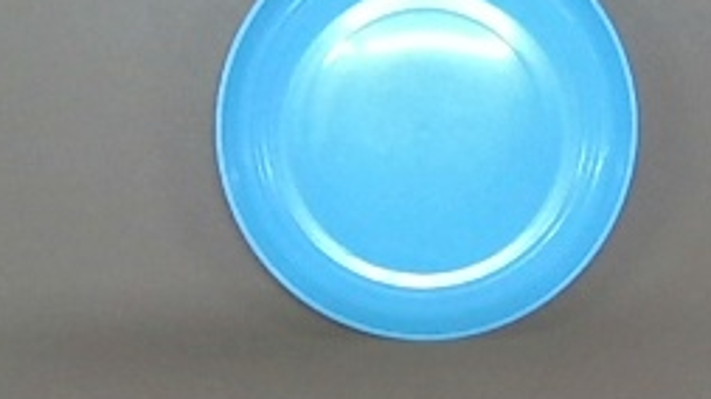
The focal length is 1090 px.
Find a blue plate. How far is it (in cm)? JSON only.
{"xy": [428, 96], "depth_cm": 52.8}
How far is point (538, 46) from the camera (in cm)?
52.2
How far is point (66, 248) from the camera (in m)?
0.54
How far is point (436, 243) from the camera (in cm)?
54.1
